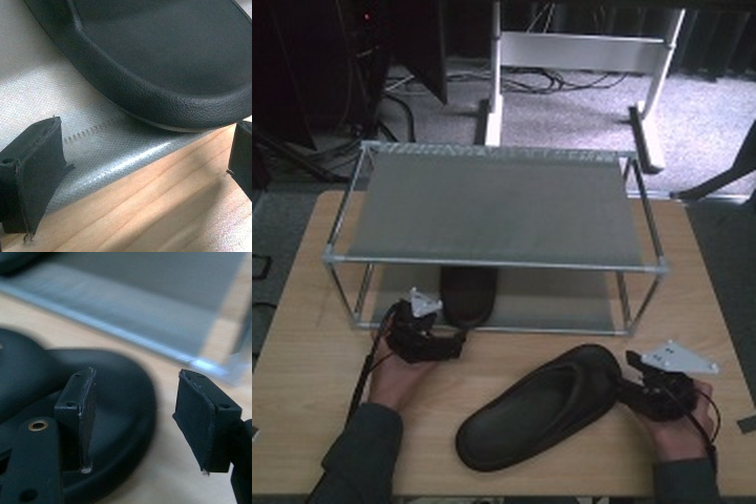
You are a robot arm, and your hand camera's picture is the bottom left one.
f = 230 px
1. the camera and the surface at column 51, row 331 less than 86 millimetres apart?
no
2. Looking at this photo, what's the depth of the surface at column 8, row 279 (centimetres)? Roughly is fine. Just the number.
25
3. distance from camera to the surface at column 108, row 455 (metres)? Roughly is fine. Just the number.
0.12
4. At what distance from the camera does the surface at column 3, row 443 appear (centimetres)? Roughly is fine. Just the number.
12
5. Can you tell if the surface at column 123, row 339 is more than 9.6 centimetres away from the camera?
yes
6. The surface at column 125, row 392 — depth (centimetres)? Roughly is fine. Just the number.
15
